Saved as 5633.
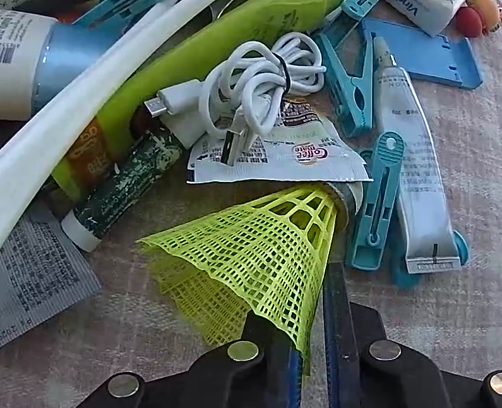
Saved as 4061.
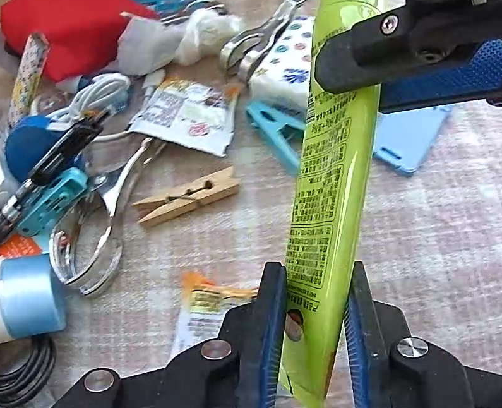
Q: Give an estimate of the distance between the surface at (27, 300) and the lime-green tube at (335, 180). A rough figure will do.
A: about 0.15 m
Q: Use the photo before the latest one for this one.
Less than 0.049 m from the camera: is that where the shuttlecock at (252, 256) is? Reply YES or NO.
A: NO
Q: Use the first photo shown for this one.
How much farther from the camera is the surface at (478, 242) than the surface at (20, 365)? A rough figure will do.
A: about 0.05 m
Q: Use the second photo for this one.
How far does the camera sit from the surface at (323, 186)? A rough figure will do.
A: about 0.11 m
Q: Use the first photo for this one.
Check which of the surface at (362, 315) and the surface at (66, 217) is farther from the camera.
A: the surface at (66, 217)
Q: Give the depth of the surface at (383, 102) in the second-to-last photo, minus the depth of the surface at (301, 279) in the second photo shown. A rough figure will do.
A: 0.05 m
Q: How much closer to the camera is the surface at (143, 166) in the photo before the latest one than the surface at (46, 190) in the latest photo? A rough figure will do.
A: 0.06 m
